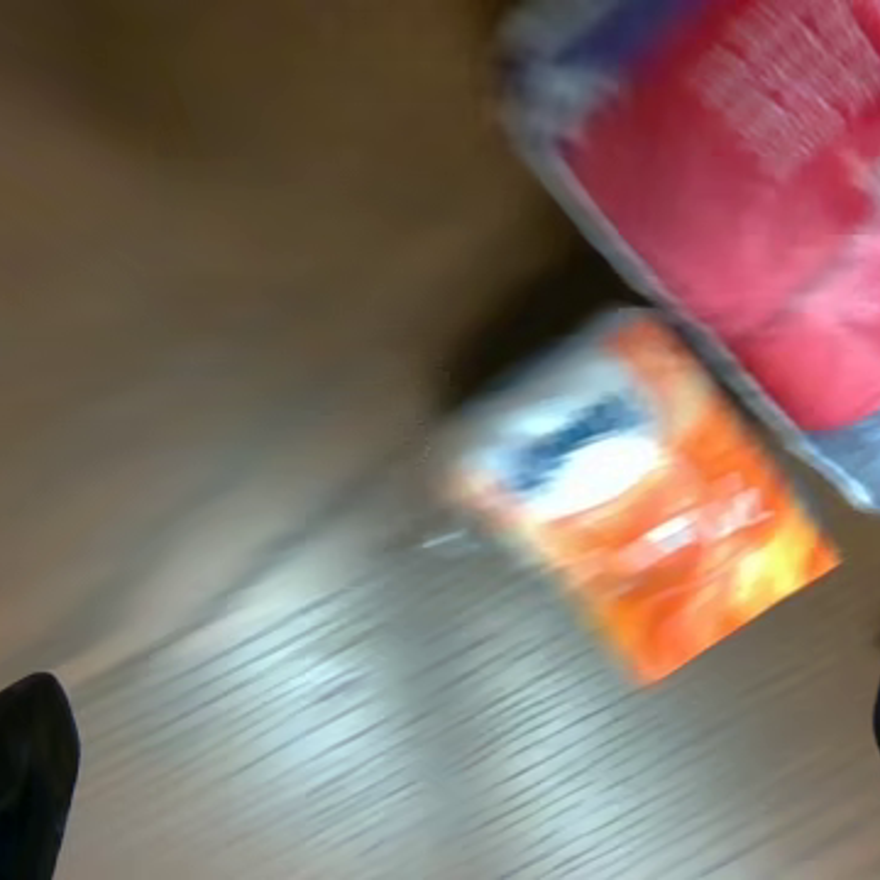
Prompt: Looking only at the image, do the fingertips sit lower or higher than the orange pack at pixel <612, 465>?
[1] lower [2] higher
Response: [1] lower

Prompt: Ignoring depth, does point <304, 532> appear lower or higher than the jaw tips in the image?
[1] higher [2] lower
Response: [1] higher

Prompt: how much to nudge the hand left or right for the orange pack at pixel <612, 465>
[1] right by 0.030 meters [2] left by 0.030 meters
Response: [1] right by 0.030 meters

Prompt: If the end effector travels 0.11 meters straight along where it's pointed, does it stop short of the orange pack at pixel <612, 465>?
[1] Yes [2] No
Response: [2] No

